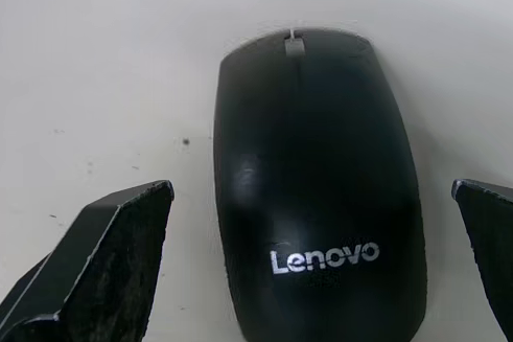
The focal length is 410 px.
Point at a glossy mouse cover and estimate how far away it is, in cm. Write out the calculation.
Location: (321, 220)
Edges: (218, 216), (417, 190)
Apparent size = sqrt((417 - 218)^2 + (216 - 190)^2) = 201 px
Real size ≈ 5.3 cm
Depth = focal length * real size / apparent size = 410 * 5.3 / 201 = 10.8 cm
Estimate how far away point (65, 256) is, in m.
0.062
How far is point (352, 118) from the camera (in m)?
0.112
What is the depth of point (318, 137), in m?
0.109
